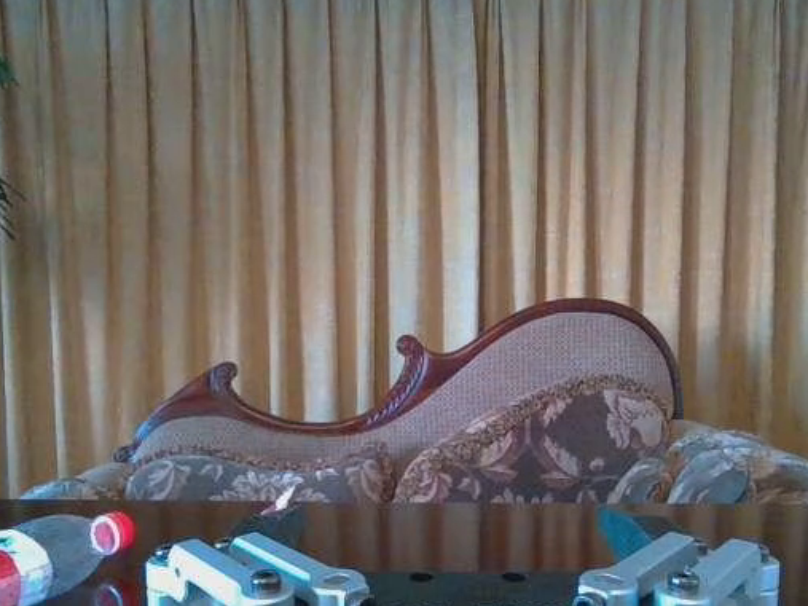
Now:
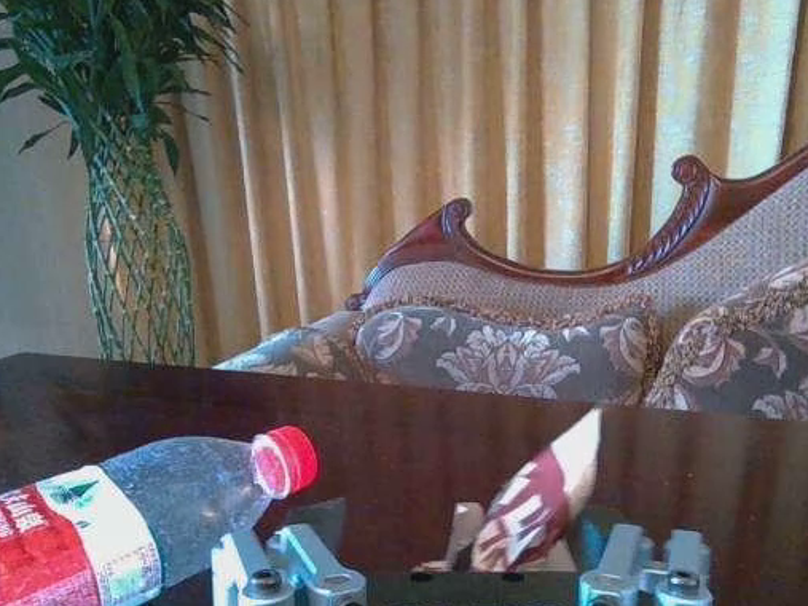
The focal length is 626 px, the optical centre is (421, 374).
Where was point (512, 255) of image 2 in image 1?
[274, 410]
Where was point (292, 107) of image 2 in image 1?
[63, 272]
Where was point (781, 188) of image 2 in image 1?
[472, 361]
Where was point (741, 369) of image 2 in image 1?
[450, 495]
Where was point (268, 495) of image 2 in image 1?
[102, 553]
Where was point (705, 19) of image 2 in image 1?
[418, 236]
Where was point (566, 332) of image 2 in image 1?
[318, 473]
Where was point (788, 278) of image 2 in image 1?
[477, 425]
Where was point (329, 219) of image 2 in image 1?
[95, 376]
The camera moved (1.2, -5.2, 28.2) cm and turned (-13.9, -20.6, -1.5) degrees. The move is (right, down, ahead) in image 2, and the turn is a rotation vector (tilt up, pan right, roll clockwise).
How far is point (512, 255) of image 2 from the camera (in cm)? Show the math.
Same point in image 1: (274, 410)
Lens distortion: small
Corrected for the turn = (274, 410) rotated by (13.9, 20.6, 1.5) degrees = (504, 255)
Parallax in x = 504 - 512 = -8 px, too small to triangulate
Estimated depth ≈ 214.4 cm
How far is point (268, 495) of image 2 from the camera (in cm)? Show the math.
Same point in image 1: (102, 553)
Lens distortion: small
Corrected for the turn = (102, 553) rotated by (13.9, 20.6, 1.5) degrees = (356, 381)
Parallax in y = 381 - 495 = -114 px
Pixels from centre = 381 - 374 = 7 px
Depth = (focal length × move down - pixels from centre × move ahead) / parallax = (626 × (-5.2) - 7 × 28.2) / (-114) = (-3255.2 - 197.4) / (-114) = -3452.6 / (-114) = 30.3 cm
